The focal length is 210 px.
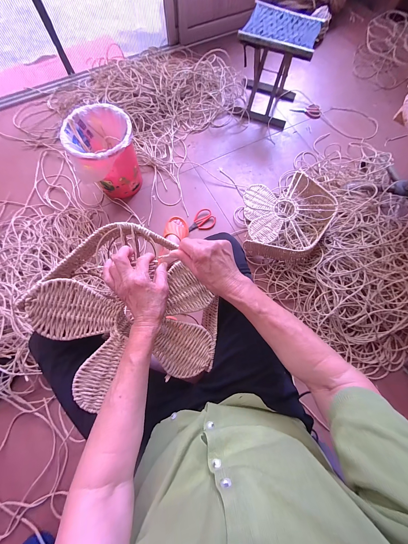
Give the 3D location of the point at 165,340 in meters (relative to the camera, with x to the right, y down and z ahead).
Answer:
(-0.079, 0.138, 0.414)

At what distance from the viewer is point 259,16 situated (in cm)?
82.1

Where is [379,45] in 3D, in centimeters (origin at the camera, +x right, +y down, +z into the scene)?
(90.1, -116.6, 105.6)

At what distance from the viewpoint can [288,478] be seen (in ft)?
0.698

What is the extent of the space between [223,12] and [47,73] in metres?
1.014

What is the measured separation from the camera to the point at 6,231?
826 millimetres

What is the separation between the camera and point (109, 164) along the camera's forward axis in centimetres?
73.2

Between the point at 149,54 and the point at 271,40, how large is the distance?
0.689 m

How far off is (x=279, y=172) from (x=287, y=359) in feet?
3.068

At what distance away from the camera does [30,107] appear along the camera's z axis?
1.040m

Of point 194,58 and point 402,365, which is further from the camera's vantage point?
point 194,58

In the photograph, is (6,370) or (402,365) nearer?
(6,370)

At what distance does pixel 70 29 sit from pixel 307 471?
2.470 meters

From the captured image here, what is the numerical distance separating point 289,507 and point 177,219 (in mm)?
844

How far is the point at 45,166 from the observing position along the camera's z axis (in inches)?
38.13

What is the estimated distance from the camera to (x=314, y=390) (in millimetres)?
323

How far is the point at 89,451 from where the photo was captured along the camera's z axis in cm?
26.4

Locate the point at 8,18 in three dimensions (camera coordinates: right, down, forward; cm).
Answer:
(-134.4, -174.4, 141.3)

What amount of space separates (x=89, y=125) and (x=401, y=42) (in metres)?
1.557

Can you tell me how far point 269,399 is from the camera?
373mm

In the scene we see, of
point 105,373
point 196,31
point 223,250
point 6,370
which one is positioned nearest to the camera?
point 223,250

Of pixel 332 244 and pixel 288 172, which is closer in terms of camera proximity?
pixel 332 244

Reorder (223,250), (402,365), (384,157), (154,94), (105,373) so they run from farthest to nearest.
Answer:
(154,94), (384,157), (402,365), (105,373), (223,250)
